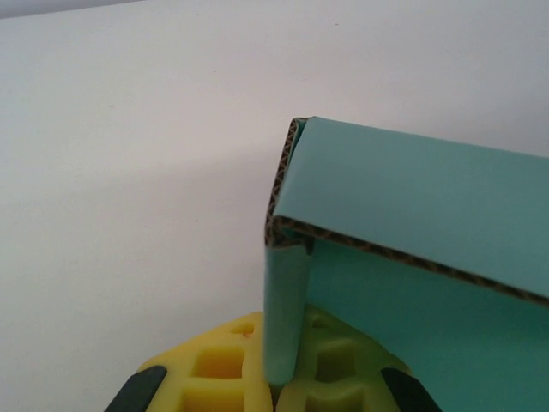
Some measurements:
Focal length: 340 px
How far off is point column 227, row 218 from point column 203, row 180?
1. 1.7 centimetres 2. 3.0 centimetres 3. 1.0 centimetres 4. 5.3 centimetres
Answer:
2. 3.0 centimetres
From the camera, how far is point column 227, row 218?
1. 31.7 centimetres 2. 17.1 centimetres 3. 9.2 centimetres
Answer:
2. 17.1 centimetres
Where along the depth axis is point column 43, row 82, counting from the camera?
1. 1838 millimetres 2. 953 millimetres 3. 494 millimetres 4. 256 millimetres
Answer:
4. 256 millimetres
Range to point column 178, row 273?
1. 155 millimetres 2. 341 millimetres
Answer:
1. 155 millimetres
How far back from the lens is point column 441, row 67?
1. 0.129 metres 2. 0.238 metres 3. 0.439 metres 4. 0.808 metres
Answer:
2. 0.238 metres
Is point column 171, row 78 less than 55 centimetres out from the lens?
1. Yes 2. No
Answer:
1. Yes
